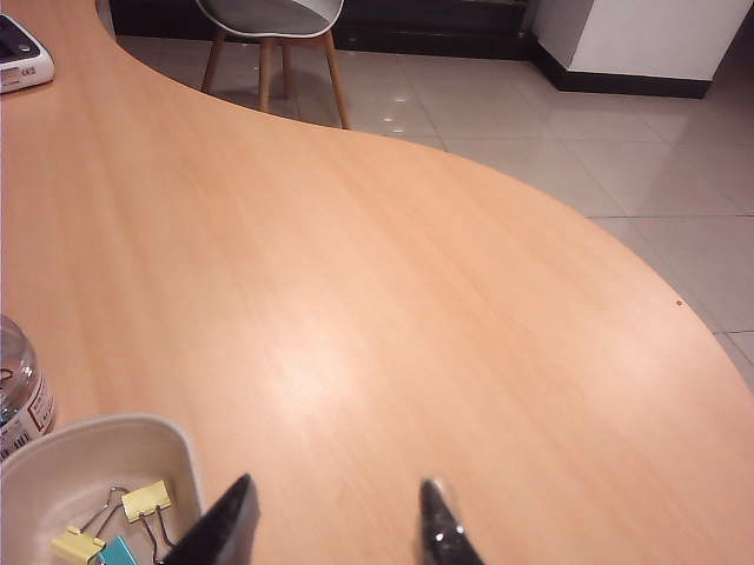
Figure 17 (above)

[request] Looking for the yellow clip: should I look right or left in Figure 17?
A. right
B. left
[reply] B. left
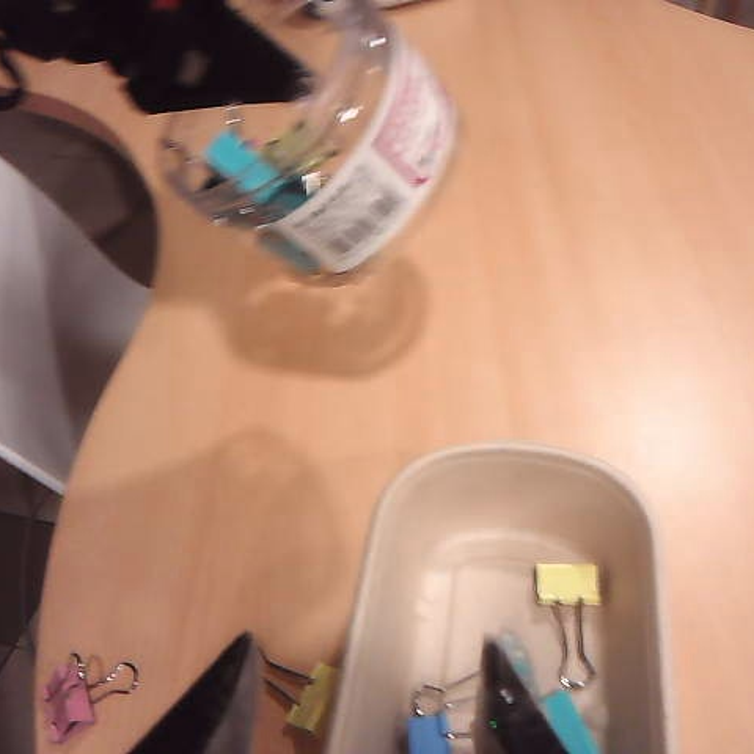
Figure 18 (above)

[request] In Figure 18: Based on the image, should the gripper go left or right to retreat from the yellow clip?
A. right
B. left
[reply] B. left
